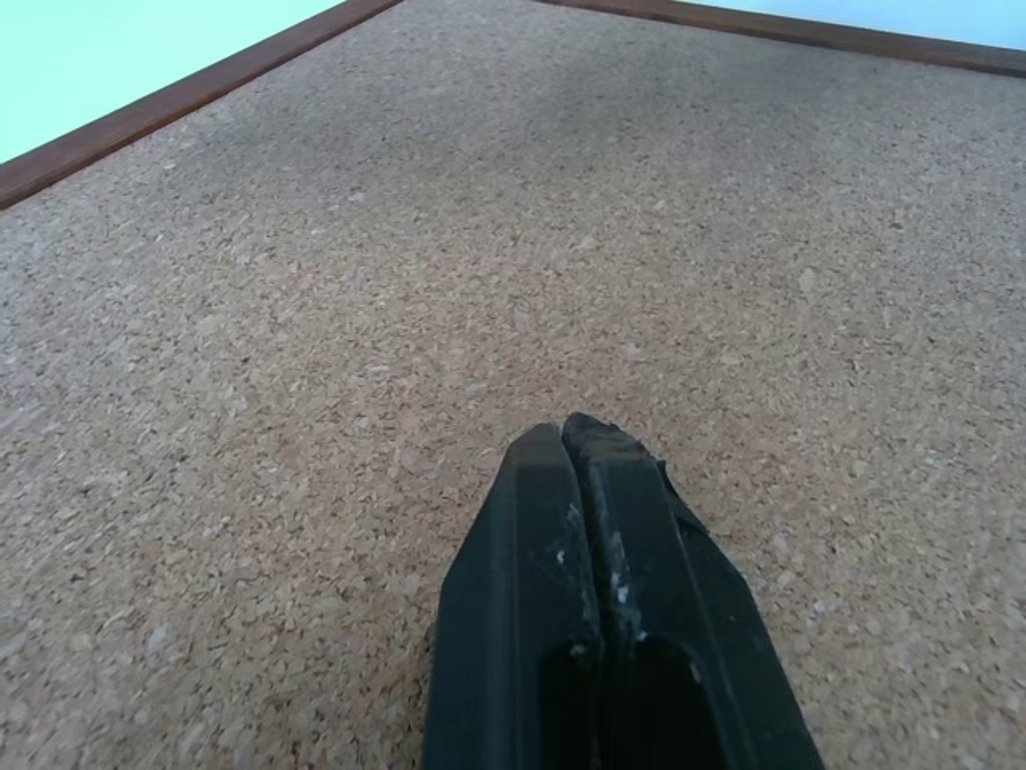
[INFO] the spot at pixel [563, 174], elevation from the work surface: 0.0 centimeters
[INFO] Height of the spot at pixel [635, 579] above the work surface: 3.0 centimeters
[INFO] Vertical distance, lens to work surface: 8.9 centimeters
